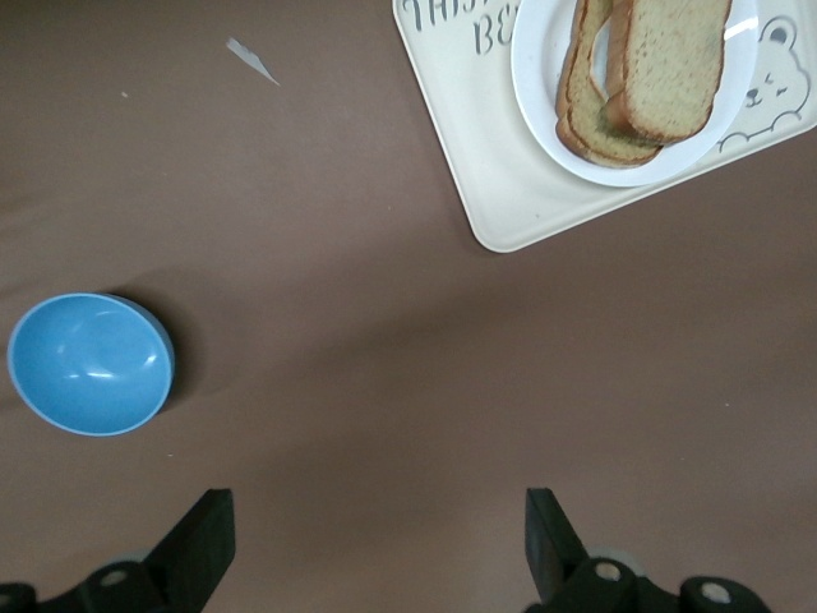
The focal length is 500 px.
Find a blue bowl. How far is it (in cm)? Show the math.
Pixel: (89, 354)
Edges: (90, 294), (90, 434)
Apparent size = 434 - 294 = 140 px
Actual size ~ 13.1 cm
Distance = focal length * actual size / apparent size = 500 * 13.1 / 140 = 46.8 cm
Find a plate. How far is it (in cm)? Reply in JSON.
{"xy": [540, 44], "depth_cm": 44.2}
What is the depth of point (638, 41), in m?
0.389
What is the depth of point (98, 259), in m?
0.461
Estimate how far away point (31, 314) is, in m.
0.419
